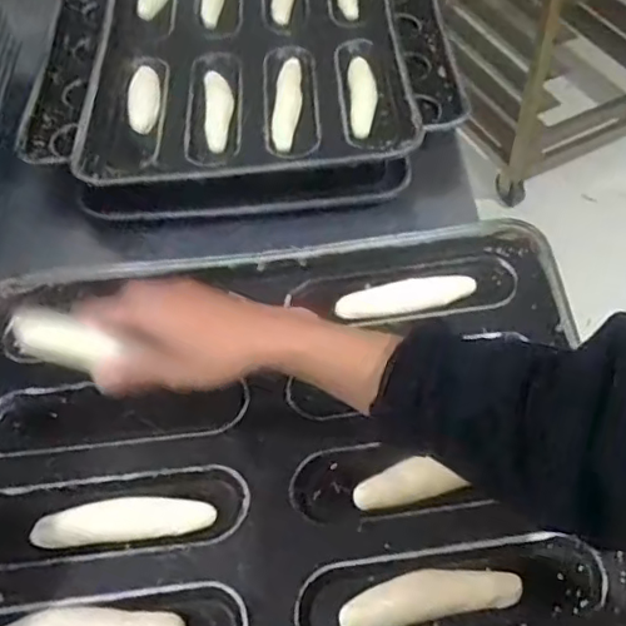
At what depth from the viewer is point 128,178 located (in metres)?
0.808

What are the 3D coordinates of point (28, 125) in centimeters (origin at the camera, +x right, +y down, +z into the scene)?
(-34.1, -23.0, 90.7)

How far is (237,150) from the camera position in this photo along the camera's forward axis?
838 millimetres

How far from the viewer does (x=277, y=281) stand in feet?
2.239

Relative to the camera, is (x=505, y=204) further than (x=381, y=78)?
Yes

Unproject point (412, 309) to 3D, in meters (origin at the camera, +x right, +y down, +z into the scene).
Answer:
(0.092, -0.004, 0.636)

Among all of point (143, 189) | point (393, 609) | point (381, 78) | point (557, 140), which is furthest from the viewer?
point (557, 140)

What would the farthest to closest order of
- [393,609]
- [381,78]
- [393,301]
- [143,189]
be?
[381,78], [143,189], [393,301], [393,609]

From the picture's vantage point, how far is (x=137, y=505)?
0.550 metres

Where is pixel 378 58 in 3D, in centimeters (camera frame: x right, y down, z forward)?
(9.1, -34.3, 93.6)

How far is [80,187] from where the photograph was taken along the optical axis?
32.12 inches

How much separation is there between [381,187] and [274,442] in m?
0.361

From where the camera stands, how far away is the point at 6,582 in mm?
537

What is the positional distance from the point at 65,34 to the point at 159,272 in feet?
1.786

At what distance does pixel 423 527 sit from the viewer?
51.7 cm

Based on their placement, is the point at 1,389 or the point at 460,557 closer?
the point at 460,557

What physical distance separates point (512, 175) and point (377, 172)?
1.377m

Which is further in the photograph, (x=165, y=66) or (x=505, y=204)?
(x=505, y=204)

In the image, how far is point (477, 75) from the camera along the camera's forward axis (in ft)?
6.804

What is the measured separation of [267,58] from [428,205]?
0.963 feet

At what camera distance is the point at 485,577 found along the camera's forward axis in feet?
1.585

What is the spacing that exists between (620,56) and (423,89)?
1.745 metres

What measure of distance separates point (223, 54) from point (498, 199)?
131.6 cm
